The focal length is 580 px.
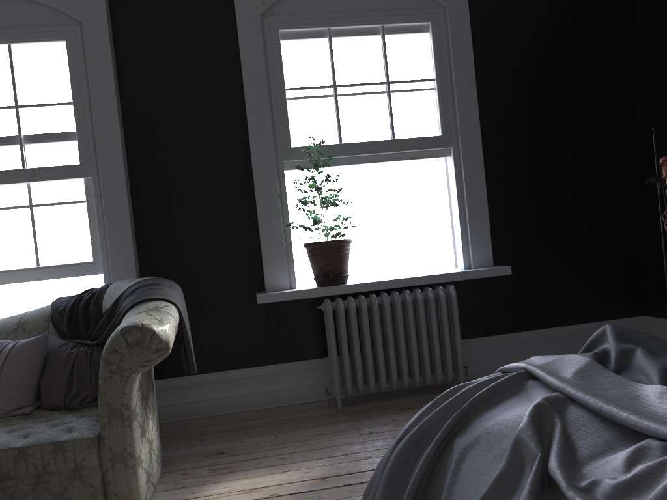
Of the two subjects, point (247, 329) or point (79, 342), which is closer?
point (79, 342)

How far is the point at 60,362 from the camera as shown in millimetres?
3332

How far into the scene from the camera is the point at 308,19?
446 centimetres

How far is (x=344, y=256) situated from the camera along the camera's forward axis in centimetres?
435

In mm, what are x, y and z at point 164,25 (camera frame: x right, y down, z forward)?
(-1291, -1807, 4411)

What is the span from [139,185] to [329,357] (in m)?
1.96

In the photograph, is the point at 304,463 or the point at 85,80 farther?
the point at 85,80

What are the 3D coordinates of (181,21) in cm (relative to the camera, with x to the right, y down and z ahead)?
(-117, -184, 443)

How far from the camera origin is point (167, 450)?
375 centimetres

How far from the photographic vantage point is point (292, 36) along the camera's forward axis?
447cm

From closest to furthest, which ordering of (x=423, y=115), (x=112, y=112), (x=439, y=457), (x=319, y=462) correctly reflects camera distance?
(x=439, y=457) < (x=319, y=462) < (x=112, y=112) < (x=423, y=115)

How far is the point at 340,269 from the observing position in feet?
14.2

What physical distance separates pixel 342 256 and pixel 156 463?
6.36 ft

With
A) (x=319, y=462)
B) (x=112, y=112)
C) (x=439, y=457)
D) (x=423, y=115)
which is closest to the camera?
(x=439, y=457)

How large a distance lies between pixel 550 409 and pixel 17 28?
4.37 meters

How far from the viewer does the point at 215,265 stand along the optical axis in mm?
4489

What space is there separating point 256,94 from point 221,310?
5.53 ft

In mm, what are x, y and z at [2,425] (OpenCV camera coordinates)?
(-1768, 877, 3089)

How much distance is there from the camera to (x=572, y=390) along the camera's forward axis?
174 centimetres

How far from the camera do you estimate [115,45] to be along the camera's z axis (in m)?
4.36

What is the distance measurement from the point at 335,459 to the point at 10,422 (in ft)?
5.83

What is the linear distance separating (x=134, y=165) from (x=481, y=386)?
330 centimetres

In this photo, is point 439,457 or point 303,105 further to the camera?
point 303,105
